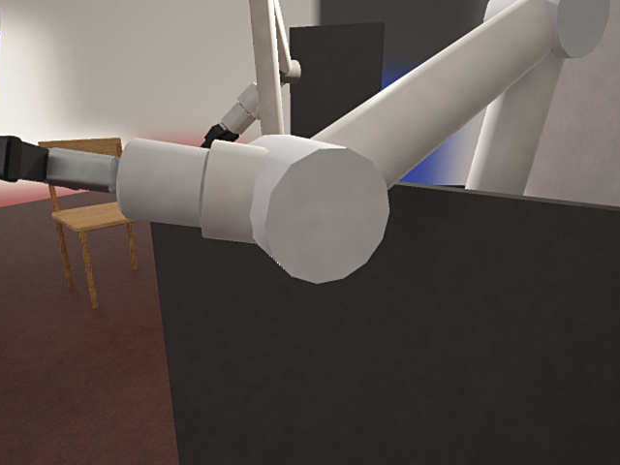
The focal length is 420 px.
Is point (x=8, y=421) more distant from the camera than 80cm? Yes.
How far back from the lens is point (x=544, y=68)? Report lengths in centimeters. Somewhere near 47.4cm.
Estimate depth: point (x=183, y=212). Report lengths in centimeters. Close to 29.8cm.
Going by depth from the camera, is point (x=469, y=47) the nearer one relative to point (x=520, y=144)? Yes.
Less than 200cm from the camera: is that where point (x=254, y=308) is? Yes.
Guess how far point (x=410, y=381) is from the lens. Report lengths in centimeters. About 51.0cm from the camera.
